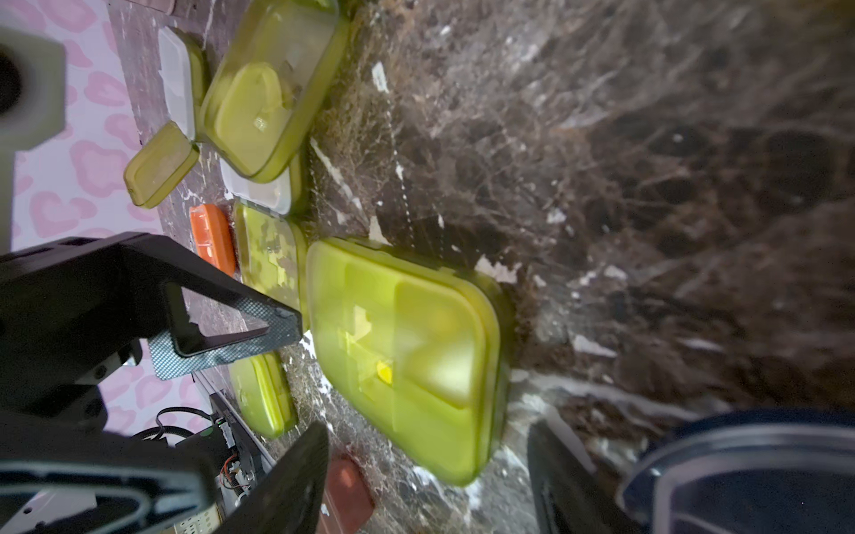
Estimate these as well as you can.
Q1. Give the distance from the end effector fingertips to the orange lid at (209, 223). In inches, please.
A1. 10.3 inches.

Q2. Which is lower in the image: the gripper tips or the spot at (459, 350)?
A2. The gripper tips.

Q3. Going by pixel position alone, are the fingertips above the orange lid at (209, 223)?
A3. No.

